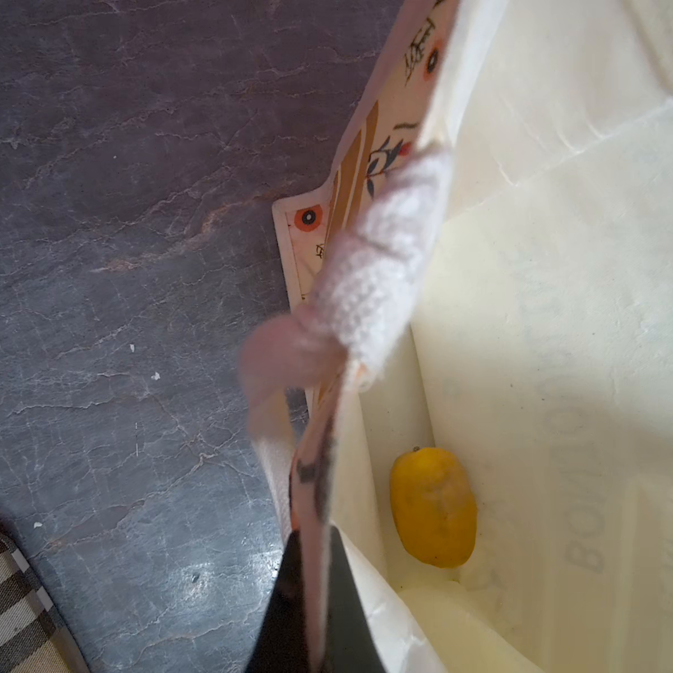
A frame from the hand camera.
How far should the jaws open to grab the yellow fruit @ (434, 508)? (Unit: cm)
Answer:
about 6.2 centimeters
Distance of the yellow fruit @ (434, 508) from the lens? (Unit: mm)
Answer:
about 276 millimeters
